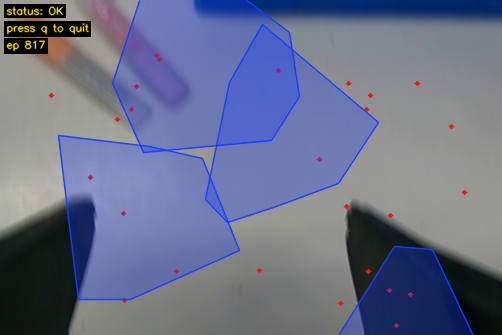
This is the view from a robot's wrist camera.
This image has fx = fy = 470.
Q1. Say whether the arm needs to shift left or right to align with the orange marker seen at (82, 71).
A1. I'm going with left.

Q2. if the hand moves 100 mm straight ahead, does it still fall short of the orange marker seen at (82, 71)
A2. yes

